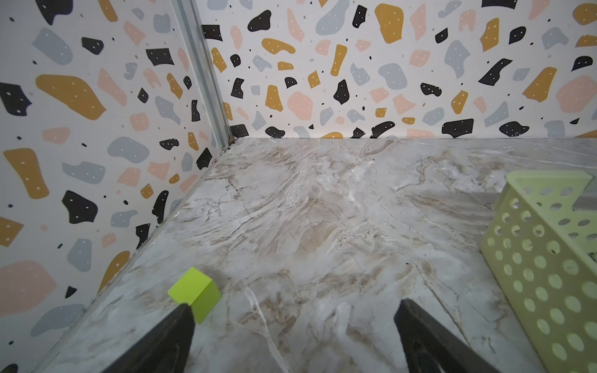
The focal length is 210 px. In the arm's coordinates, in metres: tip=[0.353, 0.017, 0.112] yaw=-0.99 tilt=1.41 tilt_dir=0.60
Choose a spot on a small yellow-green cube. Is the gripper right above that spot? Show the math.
Small yellow-green cube: pixel (193, 290)
Where the gripper would land: below the image
Gap right in the image ≈ -0.098 m
Gap up in the image ≈ 0.059 m
Image right, in the arm's axes = (cos(yaw), sin(yaw)) = (cos(-0.99), sin(-0.99)) = (0.549, -0.836)
Image up, in the arm's axes = (-sin(yaw), cos(yaw)) = (0.836, 0.549)
Move = gap right × image right + gap up × image up = -0.098 × (0.549, -0.836) + 0.059 × (0.836, 0.549) = (-0.004, 0.114) m
Target = tip + move = (0.353, 0.017) + (-0.004, 0.114) = (0.349, 0.131) m
Distance to move = √((-0.004)² + 0.114²) = 0.114 m
Lined up (within 0.02 m)? 0.114 ≥ 0.02, so no
